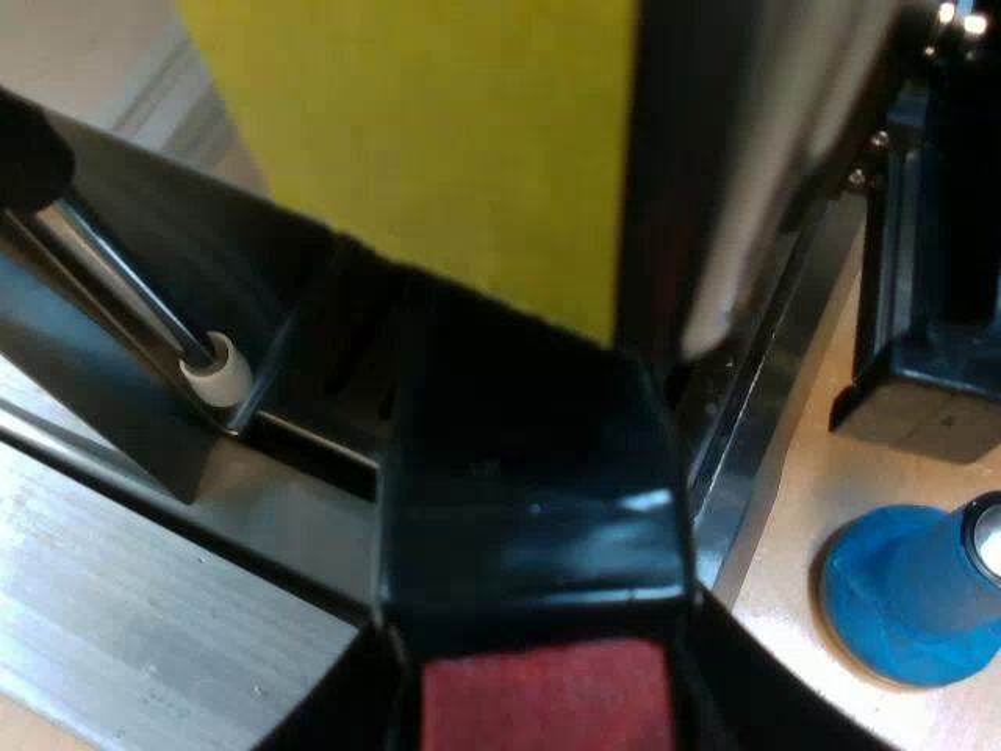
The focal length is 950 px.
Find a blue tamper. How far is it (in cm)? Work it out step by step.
Pixel: (915, 587)
Edges: (909, 506), (909, 686)
Apparent span = 686 − 506 = 180 px
True span ≈ 5.0 cm
Depth = focal length × true span / apparent span = 950 × 5.0 / 180 = 26.4 cm
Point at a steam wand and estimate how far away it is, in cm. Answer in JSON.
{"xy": [125, 290], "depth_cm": 19.1}
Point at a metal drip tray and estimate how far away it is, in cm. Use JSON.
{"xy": [141, 626], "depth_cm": 23.6}
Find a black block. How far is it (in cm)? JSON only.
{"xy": [939, 313], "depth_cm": 11.6}
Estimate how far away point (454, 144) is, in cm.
5.0
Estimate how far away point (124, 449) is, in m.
0.223
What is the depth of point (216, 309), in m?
0.227
